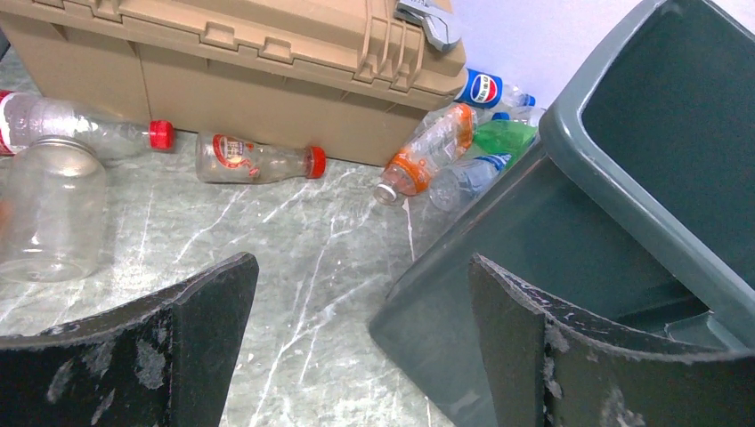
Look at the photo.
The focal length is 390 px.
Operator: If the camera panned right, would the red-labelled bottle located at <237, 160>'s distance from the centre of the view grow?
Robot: Yes.
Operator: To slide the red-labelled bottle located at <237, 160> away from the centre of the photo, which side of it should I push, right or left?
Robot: Right.
